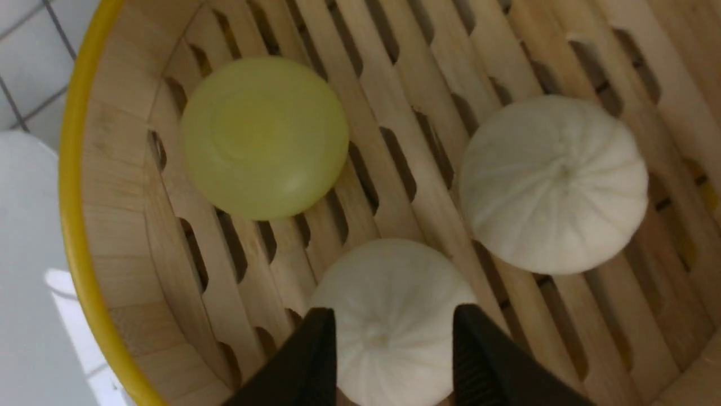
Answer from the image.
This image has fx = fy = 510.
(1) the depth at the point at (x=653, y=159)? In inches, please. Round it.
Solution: Roughly 7 in
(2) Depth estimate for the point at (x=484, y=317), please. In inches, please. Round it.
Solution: Roughly 4 in
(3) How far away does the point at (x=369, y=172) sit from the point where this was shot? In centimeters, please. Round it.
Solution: Roughly 19 cm
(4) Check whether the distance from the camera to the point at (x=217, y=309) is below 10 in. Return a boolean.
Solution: True
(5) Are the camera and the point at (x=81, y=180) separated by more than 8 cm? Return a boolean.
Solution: True
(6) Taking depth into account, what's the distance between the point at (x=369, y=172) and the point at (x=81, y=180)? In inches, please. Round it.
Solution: Roughly 4 in
